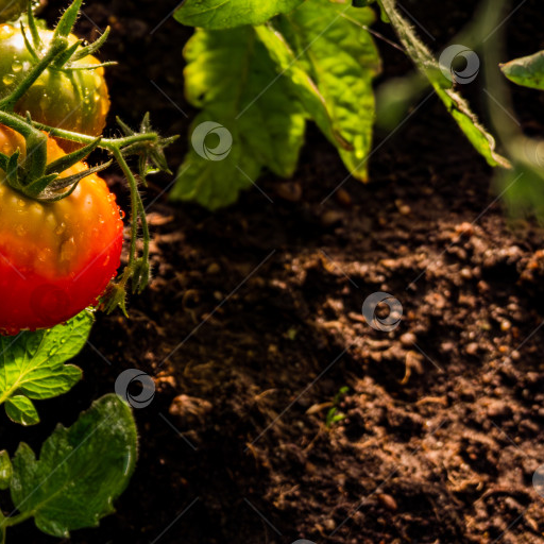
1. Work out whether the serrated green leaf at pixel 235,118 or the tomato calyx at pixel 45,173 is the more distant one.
The serrated green leaf
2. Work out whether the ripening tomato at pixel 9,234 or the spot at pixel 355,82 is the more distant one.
The spot at pixel 355,82
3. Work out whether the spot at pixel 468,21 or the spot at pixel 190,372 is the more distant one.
The spot at pixel 468,21
